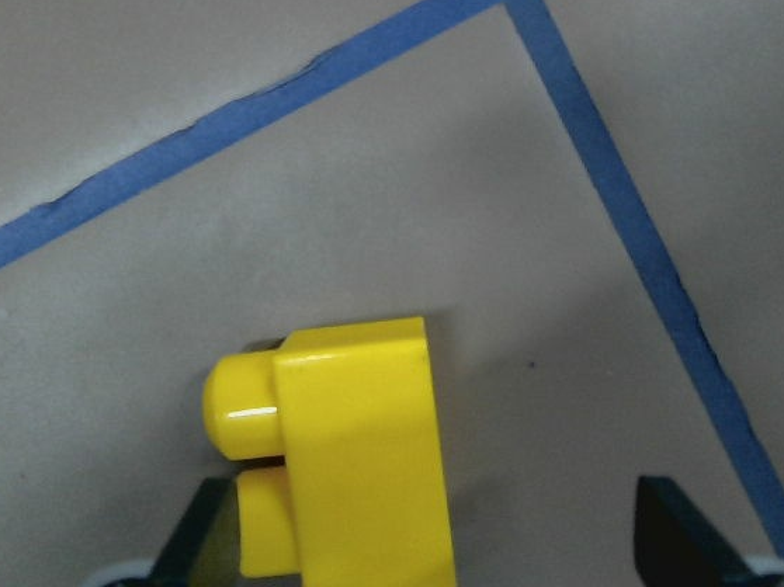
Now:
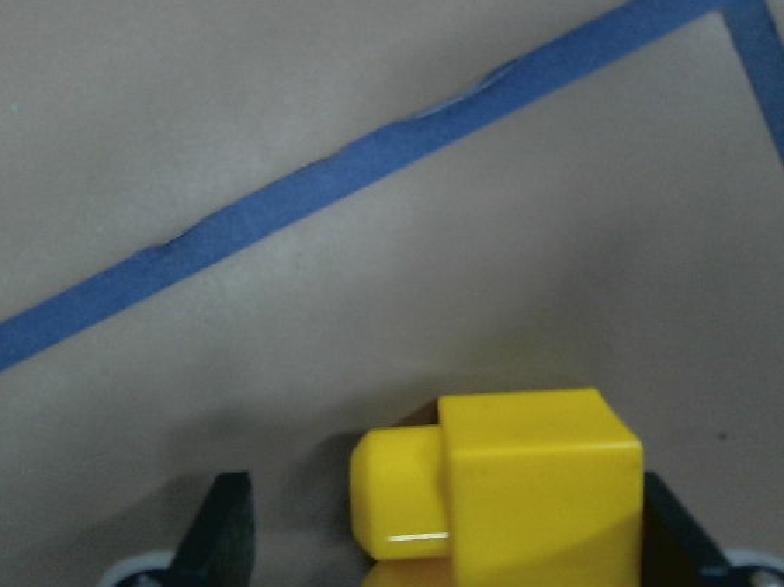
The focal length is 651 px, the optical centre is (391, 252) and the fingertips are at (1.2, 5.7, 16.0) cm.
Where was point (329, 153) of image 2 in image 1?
[186, 125]
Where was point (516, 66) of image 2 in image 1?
[336, 51]
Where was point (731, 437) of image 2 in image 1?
[538, 365]
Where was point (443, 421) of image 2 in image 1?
[282, 343]
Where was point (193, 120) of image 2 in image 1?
[74, 100]
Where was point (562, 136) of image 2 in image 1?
[378, 108]
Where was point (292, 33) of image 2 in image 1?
[154, 28]
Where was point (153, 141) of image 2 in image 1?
[43, 118]
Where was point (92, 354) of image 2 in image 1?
out of view
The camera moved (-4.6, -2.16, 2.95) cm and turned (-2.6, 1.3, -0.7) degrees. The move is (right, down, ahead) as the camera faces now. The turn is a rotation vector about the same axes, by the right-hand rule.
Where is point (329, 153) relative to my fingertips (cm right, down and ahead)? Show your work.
Match in image 1: (186, 125)
Lens distortion: small
With the camera's turn undone = (186, 125) rotated by (2.6, -1.3, 0.7) degrees = (169, 90)
Parallax in x = 169 − 329 = -160 px
Pixels from centre = 169 − 391 = -222 px
Depth = (focal length × move right − pixels from centre × move ahead) / parallax = (651 × (-4.6) − (-222) × 2.95) / (-160) = (-2994.6 − (-654.9)) / (-160) = -2339.7 / (-160) = 14.6 cm
Right of the camera = (x − centre x) × depth / focal length = (329 − 391) × 14.6 / 651 = -1.4 cm
Down from the camera = (y − centre y) × depth / focal length = (153 − 252) × 14.6 / 651 = -2.2 cm
Offset = (right, down, depth) − fingertips = (-1.4, -2.2, 14.6) − (1.2, 5.7, 16.0) = (-2.6, -7.9, -1.4) cm
Is that point where the fingertips would close? no
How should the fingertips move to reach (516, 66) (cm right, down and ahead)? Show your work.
Match in image 1: (336, 51)
Lens distortion: small
With the camera's turn undone = (336, 51) rotated by (2.6, -1.3, 0.7) degrees = (323, 17)
Parallax in x = 323 − 516 = -193 px
Pixels from centre = 323 − 391 = -68 px
Depth = (focal length × move right − pixels from centre × move ahead) / parallax = (651 × (-4.6) − (-68) × 2.95) / (-193) = (-2994.6 − (-200.6)) / (-193) = -2794 / (-193) = 14.5 cm
Right of the camera = (x − centre x) × depth / focal length = (516 − 391) × 14.5 / 651 = 2.8 cm
Down from the camera = (y − centre y) × depth / focal length = (66 − 252) × 14.5 / 651 = -4.1 cm
Offset = (right, down, depth) − fingertips = (2.8, -4.1, 14.5) − (1.2, 5.7, 16.0) = (1.6, -9.8, -1.5) cm
Is that point where the fingertips would close? no
